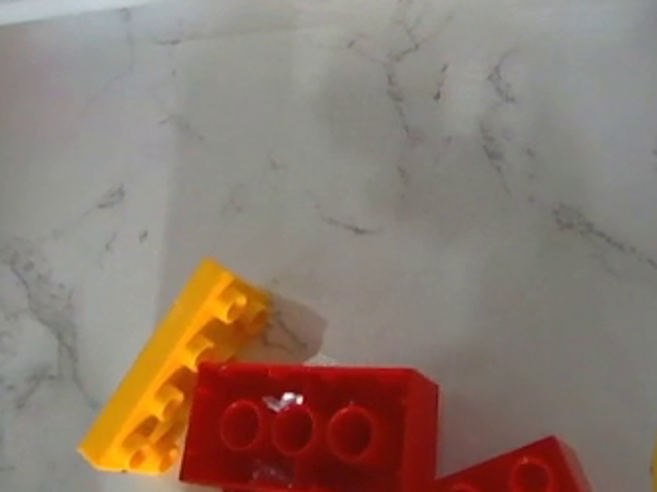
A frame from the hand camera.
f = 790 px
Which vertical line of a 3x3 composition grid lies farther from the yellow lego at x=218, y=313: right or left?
right

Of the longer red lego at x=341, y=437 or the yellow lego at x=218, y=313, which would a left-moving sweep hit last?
the yellow lego

